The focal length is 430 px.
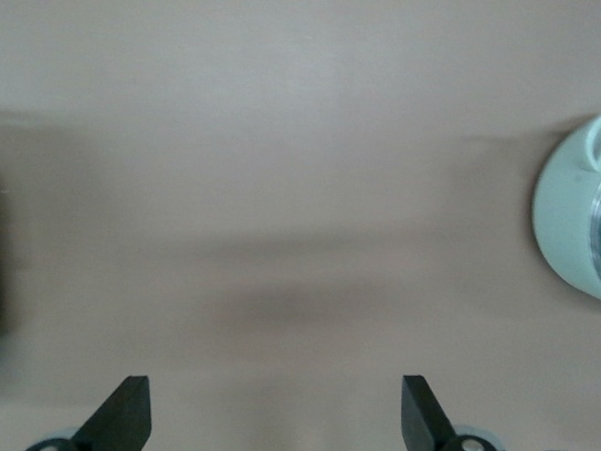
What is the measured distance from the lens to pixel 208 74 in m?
0.536

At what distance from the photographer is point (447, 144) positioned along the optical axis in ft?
1.817

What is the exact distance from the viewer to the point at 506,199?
1.862ft

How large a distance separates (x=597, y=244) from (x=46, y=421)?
2.509ft

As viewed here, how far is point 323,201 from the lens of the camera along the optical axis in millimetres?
567

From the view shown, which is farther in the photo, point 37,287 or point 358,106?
point 37,287

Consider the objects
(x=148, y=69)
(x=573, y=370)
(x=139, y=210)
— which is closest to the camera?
(x=148, y=69)

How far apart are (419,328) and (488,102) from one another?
1.044ft

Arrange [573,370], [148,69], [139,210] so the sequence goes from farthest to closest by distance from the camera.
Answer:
1. [573,370]
2. [139,210]
3. [148,69]

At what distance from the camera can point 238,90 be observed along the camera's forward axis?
21.25 inches

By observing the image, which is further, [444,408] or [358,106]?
[444,408]

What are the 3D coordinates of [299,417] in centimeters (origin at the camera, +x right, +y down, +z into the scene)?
(-0.1, 28.2, 62.9)

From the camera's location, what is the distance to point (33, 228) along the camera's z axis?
0.575 meters

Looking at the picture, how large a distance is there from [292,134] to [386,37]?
0.167 m

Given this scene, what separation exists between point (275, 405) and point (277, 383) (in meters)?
0.036

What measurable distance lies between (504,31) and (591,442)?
609 millimetres

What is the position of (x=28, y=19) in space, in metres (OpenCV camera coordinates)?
(-0.335, -0.254, 0.524)

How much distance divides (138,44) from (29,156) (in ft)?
0.674

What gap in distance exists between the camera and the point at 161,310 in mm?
597

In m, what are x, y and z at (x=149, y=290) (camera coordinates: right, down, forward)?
(-0.208, 0.089, 0.591)

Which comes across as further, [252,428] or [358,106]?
[252,428]

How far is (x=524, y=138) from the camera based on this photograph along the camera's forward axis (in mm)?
552

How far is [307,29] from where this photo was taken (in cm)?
52.7
